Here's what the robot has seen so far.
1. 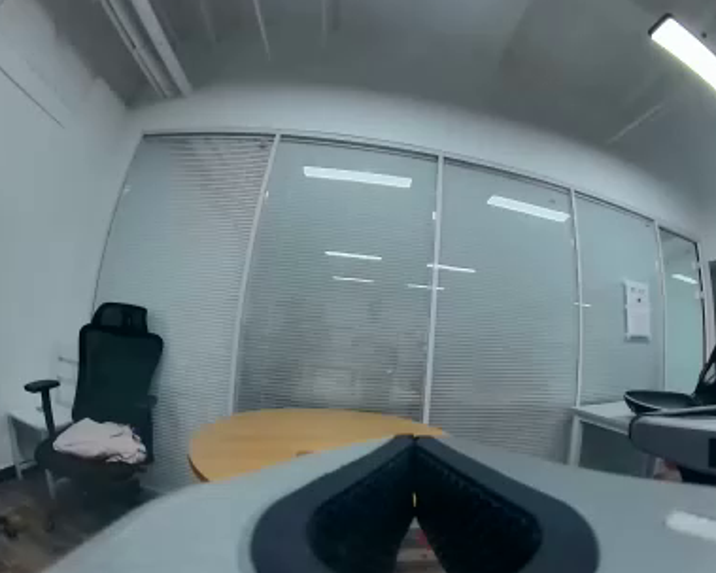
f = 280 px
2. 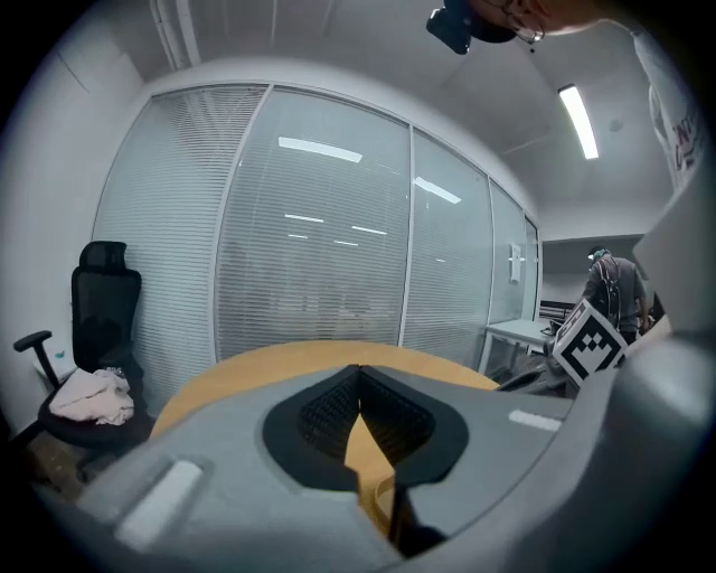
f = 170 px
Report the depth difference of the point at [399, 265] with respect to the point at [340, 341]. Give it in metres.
~0.19 meters

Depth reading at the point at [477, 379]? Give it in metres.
~0.51 meters

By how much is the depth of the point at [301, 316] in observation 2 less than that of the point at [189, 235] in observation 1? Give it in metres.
0.85 meters

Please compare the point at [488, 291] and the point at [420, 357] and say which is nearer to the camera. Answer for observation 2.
the point at [420, 357]

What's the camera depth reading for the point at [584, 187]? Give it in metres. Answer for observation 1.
~1.82 meters

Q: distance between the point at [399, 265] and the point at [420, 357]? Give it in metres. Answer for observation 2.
~0.57 meters

